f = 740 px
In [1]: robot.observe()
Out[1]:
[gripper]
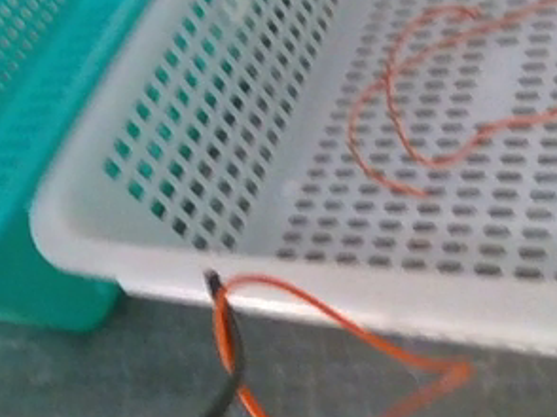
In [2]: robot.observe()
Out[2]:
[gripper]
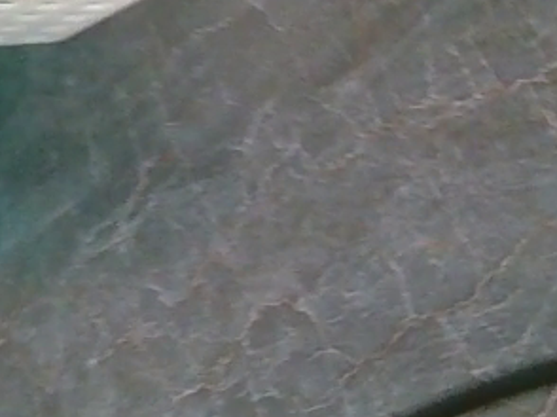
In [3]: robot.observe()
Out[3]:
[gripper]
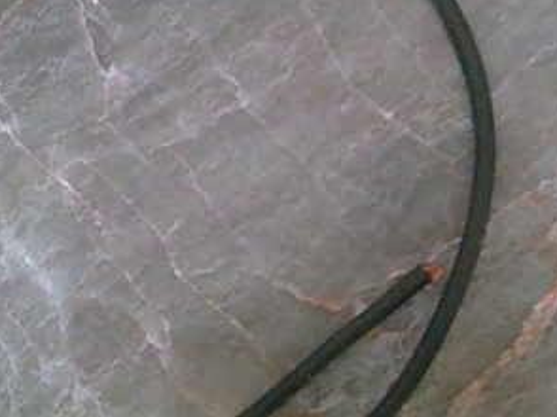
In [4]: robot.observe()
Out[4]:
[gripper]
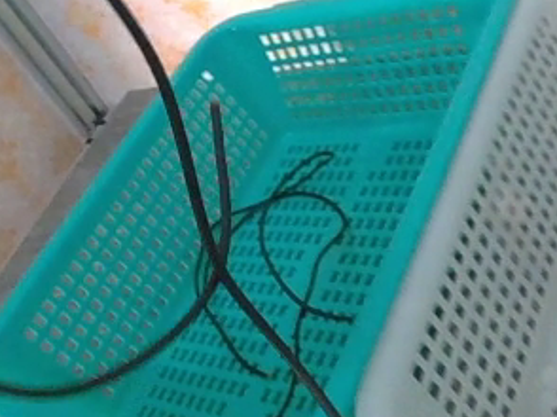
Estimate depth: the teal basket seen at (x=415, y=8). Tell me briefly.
Its depth is about 0.497 m.
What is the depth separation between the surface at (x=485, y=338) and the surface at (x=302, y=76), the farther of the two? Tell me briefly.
It's 0.229 m deeper.
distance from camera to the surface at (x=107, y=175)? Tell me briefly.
Its depth is about 0.515 m.
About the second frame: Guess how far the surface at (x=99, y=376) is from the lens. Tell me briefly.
0.222 m or so.
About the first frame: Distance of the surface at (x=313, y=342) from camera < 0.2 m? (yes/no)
no
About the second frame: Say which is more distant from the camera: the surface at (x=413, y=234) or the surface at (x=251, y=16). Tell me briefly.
Probably the surface at (x=251, y=16).
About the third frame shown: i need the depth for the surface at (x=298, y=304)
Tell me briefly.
Maybe 0.123 m.
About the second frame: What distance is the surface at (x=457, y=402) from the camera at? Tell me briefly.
0.143 m.
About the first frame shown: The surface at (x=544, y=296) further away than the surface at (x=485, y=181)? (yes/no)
no
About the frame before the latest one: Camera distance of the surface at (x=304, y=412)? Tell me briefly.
Maybe 0.123 m.
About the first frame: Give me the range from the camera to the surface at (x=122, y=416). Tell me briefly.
That's 0.341 m.
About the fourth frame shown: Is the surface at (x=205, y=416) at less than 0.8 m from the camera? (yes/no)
yes
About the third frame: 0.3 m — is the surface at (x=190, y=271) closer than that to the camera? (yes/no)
yes
